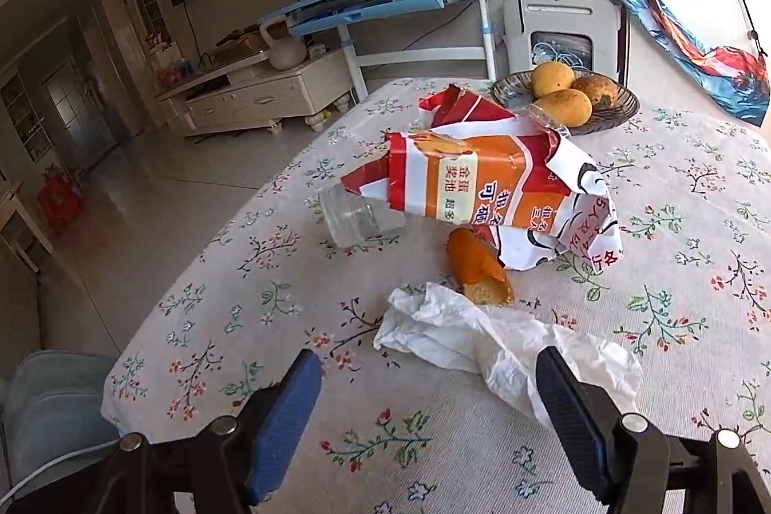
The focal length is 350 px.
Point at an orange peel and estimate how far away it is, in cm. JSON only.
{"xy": [478, 265], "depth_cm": 18.5}
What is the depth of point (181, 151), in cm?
188.9
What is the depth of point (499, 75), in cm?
108.9
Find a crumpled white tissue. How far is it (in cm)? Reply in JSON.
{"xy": [486, 339], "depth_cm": 15.6}
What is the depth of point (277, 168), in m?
1.284
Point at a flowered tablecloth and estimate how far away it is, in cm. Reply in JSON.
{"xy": [429, 454], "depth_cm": 14.0}
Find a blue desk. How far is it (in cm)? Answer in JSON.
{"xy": [383, 2], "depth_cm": 78.2}
